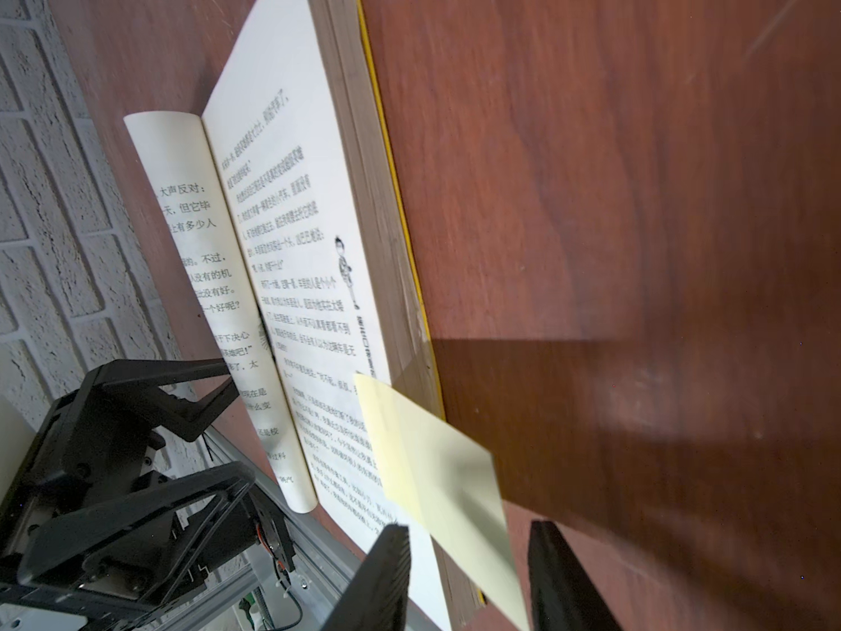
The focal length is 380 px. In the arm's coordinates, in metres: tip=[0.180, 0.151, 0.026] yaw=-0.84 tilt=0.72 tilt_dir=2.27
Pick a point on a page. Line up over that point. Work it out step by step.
Page: pixel (166, 134)
Spot straight below the gripper: (532, 483)
Offset right in the image ≈ -0.192 m
Offset up in the image ≈ 0.087 m
Image right, in the arm's axes = (cos(yaw), sin(yaw)) = (cos(-0.84), sin(-0.84)) = (0.667, -0.745)
Image up, in the arm's axes = (-sin(yaw), cos(yaw)) = (0.745, 0.667)
Move = offset right × image right + offset up × image up = -0.192 × (0.667, -0.745) + 0.087 × (0.745, 0.667) = (-0.063, 0.201) m
Goal = tip + move = (0.180, 0.151) + (-0.063, 0.201) = (0.117, 0.352) m
Length of the move = √((-0.063)² + 0.201²) = 0.211 m
Already lined up (within 0.02 m)? 0.211 ≥ 0.02, so no
